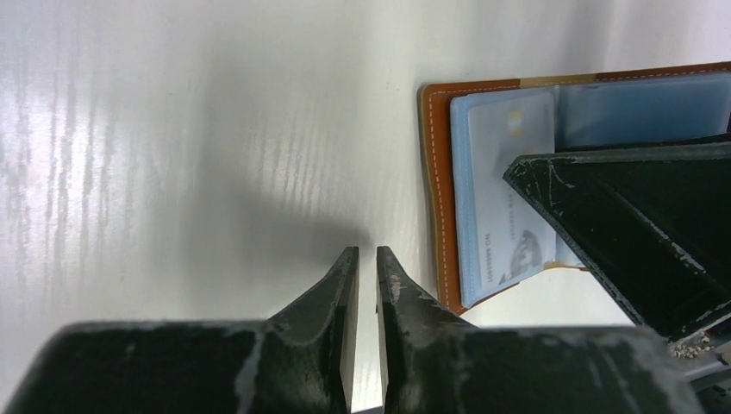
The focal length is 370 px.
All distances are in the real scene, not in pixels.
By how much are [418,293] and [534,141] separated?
11.3cm

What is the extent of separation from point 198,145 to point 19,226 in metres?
0.05

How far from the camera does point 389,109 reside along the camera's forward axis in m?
0.15

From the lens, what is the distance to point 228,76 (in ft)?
0.39

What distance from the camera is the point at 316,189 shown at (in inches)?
5.46

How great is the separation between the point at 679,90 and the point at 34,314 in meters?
0.25

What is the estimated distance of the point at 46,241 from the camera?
10.4 cm

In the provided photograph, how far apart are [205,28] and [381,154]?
73 millimetres

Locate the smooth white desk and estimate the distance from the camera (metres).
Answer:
(172, 129), 0.113 metres

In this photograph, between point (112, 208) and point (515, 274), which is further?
point (515, 274)

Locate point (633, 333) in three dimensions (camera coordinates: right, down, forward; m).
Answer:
(0.024, 0.011, 0.034)

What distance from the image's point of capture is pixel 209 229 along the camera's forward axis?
0.12m

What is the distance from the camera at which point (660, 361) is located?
0.104 feet

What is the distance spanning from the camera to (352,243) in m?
0.15

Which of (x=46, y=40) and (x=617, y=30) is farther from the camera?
(x=617, y=30)

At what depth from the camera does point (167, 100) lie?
111 mm

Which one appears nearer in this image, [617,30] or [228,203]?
[228,203]

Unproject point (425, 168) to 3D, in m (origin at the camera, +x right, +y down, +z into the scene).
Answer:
(0.023, -0.017, 0.160)
